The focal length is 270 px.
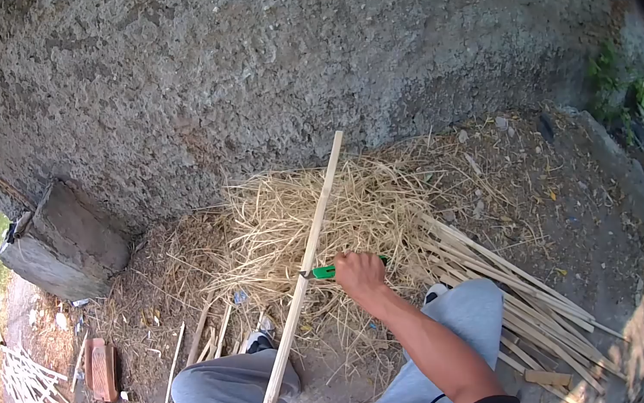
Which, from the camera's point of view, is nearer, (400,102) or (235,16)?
(235,16)

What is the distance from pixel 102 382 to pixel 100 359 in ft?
0.389

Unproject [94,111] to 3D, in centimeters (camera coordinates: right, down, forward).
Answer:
(-75.5, -32.4, 61.9)

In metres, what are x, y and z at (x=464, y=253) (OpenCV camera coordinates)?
(0.496, 0.172, 0.815)

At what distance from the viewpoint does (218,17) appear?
585mm

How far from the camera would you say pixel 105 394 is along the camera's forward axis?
0.662 m

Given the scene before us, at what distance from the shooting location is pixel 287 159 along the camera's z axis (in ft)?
3.465

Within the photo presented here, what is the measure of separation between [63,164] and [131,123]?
399mm

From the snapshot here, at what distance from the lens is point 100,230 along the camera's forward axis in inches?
35.99

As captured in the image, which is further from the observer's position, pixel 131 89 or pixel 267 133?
pixel 267 133

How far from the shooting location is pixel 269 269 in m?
0.818

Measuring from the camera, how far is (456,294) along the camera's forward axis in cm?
40.2

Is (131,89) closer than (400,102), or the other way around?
(131,89)

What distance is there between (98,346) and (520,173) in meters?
2.190

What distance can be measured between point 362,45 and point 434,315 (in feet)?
2.585

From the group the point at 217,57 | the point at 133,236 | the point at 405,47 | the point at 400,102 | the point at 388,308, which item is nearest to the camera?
the point at 388,308

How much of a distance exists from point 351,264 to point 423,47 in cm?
83.2

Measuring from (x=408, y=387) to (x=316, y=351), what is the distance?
18.79 inches

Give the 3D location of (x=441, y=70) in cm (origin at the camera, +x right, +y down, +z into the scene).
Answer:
(48.6, -51.6, 89.1)

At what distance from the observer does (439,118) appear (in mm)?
1095

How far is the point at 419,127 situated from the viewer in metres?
1.108

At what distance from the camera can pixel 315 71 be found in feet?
2.628

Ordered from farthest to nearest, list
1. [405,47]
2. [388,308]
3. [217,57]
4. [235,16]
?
1. [405,47]
2. [217,57]
3. [235,16]
4. [388,308]
